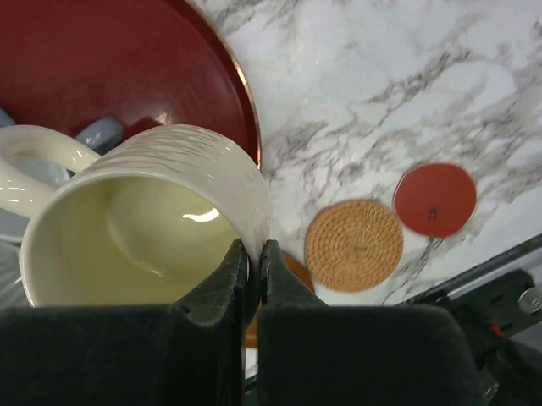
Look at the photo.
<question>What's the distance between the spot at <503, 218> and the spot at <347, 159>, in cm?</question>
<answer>18.1 centimetres</answer>
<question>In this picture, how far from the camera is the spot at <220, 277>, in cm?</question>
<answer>10.0 centimetres</answer>
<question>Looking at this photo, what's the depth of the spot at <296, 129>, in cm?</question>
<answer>29.7 centimetres</answer>
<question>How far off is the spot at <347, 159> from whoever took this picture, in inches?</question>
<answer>12.1 inches</answer>
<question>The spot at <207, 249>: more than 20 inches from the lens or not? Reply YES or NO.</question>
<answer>NO</answer>
